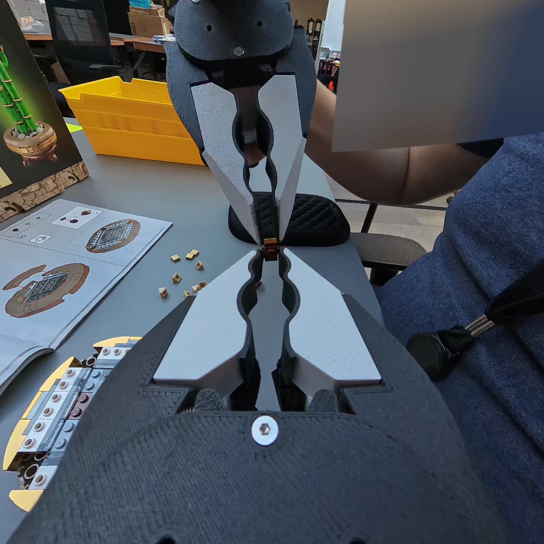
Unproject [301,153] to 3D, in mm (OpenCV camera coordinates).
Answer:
(18, -73, 141)

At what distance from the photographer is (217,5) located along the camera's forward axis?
5.46 inches

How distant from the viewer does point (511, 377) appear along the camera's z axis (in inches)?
5.36

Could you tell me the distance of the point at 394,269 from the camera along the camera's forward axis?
42.4cm

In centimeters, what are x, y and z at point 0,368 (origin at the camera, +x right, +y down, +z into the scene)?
(-19.1, 6.8, 16.1)

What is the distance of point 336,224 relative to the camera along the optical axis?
0.337m

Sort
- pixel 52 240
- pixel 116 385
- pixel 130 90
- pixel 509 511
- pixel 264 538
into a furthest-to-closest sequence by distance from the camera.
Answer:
pixel 130 90, pixel 52 240, pixel 509 511, pixel 116 385, pixel 264 538

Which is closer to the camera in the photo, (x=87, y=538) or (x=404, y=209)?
(x=87, y=538)

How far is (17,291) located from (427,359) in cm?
36.9

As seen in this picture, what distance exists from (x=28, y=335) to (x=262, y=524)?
25.5cm

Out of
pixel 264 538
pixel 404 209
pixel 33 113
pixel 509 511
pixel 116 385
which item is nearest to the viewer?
pixel 264 538

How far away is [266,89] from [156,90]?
0.571m

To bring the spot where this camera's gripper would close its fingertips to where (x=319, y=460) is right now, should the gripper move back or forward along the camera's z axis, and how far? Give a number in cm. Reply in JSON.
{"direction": "back", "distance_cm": 10.7}

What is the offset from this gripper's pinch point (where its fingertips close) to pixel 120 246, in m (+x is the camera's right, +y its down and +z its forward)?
(-0.186, -0.016, 0.128)

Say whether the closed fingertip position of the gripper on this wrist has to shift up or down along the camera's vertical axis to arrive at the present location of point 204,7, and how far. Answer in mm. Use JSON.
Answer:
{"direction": "up", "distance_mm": 146}

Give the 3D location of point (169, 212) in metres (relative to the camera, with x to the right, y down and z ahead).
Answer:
(-0.156, -0.090, 0.345)

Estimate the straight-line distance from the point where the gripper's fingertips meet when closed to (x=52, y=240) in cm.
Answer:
29.1

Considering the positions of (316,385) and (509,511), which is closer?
(316,385)

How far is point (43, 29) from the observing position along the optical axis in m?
1.909

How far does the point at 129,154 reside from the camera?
0.459 metres

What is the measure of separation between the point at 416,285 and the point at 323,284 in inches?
6.73

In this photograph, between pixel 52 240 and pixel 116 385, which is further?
pixel 52 240

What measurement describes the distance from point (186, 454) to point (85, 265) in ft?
0.933

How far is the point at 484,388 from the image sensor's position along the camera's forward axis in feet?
0.479

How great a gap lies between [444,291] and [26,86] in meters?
0.524

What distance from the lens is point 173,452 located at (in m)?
0.047

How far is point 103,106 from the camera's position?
39.5 cm
